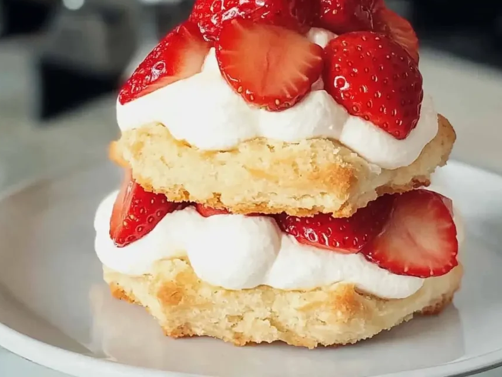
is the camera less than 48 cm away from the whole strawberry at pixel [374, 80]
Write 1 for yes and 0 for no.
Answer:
1
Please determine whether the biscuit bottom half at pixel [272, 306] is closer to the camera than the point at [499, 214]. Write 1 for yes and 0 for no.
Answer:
1
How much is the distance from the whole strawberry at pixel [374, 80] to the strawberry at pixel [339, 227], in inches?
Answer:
1.4 in
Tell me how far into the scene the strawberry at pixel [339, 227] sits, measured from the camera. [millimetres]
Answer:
268 mm
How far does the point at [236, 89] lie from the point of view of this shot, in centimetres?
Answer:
25.7 cm
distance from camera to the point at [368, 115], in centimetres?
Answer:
26.0 cm
